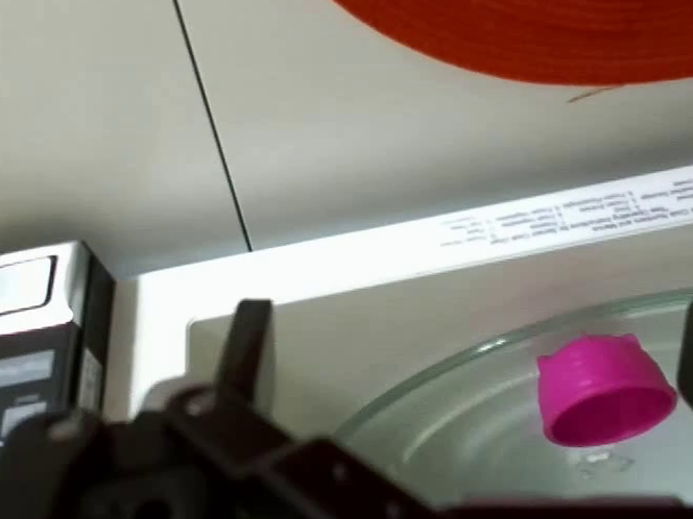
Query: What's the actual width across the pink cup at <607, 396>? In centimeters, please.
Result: I'd estimate 5.4 cm.
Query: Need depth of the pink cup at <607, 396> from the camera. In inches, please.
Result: Maybe 13.5 in.
